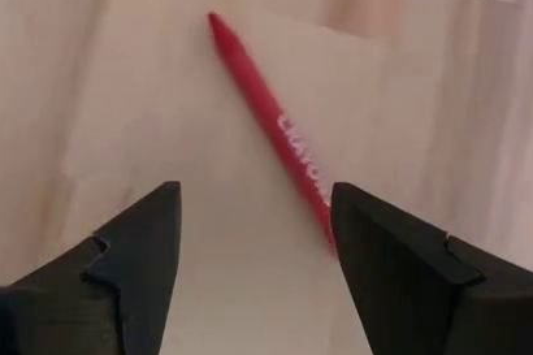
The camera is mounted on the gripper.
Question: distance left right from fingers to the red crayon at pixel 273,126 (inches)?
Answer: From here, 0.2 in to the right.

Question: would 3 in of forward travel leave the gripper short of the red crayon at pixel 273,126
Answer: No

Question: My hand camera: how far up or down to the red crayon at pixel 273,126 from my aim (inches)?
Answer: Shift 0.3 in up to line up.

